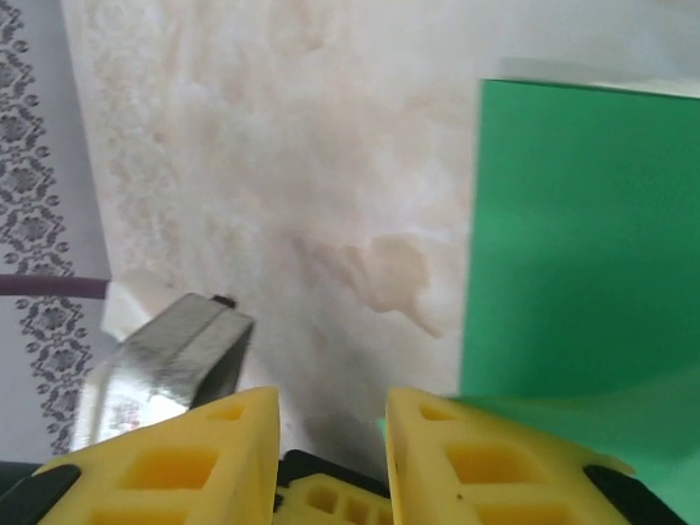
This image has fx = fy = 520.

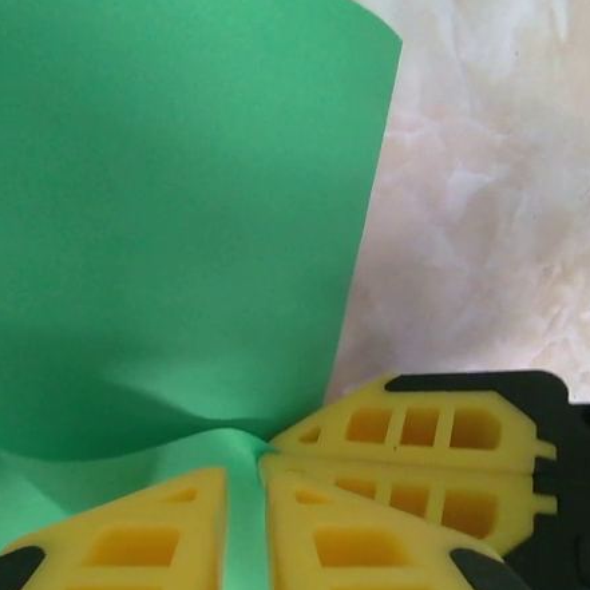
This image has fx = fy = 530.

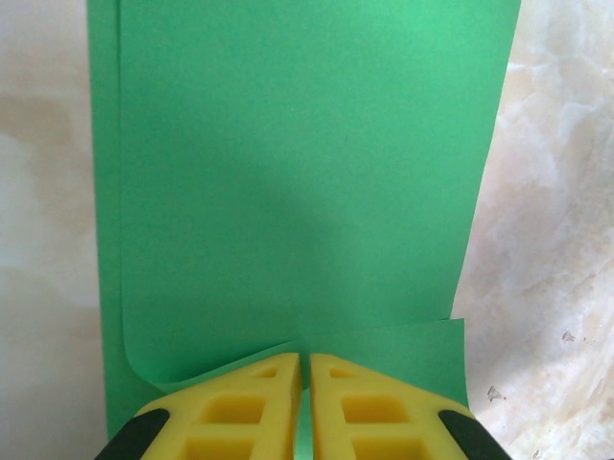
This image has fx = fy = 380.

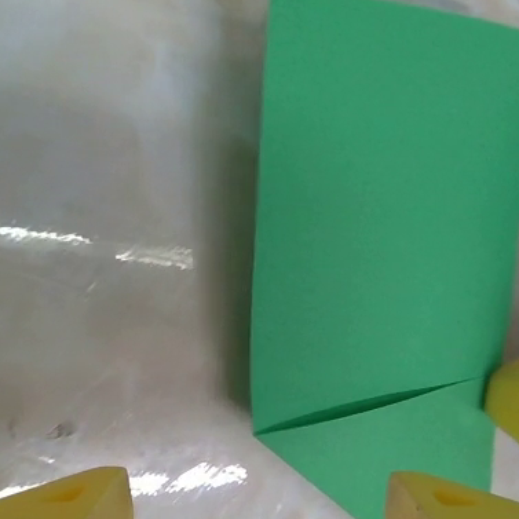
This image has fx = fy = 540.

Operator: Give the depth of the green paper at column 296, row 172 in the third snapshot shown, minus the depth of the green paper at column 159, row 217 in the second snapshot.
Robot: -2.6 centimeters
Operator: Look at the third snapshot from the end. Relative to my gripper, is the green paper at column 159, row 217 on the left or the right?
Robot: left
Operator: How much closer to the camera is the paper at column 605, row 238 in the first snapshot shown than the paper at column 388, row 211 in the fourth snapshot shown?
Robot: 4.8 centimeters
